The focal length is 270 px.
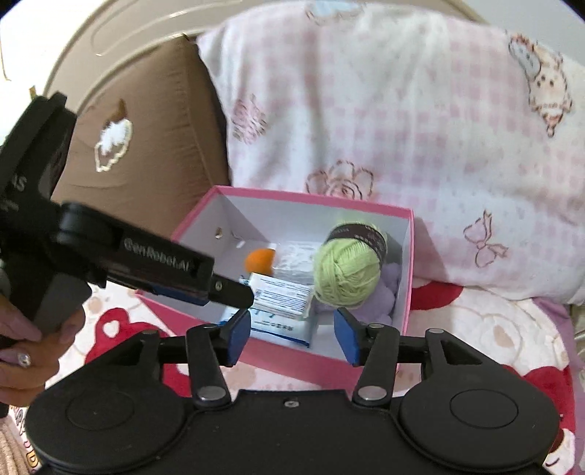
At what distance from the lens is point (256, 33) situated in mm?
293

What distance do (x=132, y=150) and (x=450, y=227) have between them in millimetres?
569

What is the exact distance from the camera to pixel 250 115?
0.372 m

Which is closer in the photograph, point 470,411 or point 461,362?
point 470,411

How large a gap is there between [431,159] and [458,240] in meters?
0.109

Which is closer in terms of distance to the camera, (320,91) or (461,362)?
(461,362)

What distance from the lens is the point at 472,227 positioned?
11.28 inches

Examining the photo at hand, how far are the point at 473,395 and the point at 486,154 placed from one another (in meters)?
0.314

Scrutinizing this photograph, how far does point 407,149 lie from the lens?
0.298 m

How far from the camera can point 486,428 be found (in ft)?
0.124

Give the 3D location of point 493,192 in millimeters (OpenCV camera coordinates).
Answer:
(251, -78, 261)

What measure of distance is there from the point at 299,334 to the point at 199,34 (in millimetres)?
522

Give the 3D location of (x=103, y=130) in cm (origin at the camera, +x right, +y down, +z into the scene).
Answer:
(-43.2, -28.9, 47.1)

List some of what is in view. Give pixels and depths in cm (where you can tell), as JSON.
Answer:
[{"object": "brown cushion", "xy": [146, 120], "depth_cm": 42.0}, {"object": "pink box", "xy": [408, 255]}, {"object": "lilac cloth", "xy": [388, 289], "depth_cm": 31.3}, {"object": "orange sponge", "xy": [260, 260], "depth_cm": 36.9}, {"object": "green yarn ball", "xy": [347, 274], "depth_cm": 26.3}, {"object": "pink checked pillow", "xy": [402, 128], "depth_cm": 28.7}]

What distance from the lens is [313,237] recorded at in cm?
41.2

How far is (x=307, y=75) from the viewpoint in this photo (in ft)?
0.974

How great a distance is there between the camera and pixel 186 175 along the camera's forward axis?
0.434 metres

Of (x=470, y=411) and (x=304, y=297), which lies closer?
(x=470, y=411)
